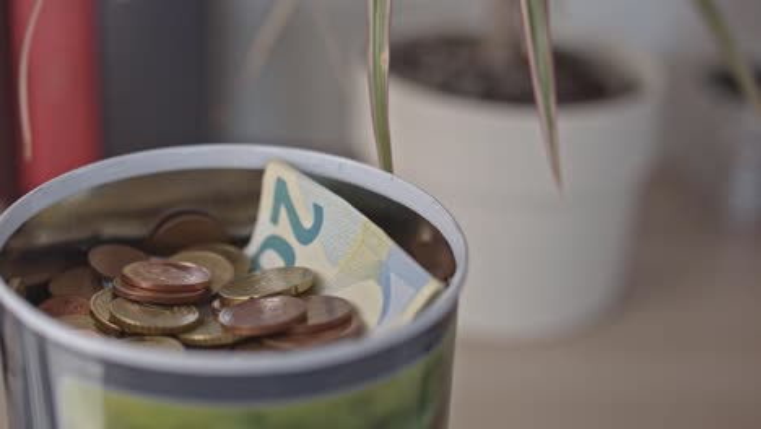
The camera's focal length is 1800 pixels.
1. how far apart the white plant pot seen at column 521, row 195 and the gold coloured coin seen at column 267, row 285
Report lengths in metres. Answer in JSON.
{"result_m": 0.281}
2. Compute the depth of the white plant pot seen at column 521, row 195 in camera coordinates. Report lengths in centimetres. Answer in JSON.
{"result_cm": 68.7}
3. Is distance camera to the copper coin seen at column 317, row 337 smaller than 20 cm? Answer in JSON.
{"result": false}
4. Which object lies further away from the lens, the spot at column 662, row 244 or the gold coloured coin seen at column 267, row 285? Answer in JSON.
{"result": "spot at column 662, row 244"}
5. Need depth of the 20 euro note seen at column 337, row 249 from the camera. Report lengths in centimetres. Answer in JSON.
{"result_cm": 42.8}
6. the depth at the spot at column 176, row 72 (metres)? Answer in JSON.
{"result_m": 0.725}
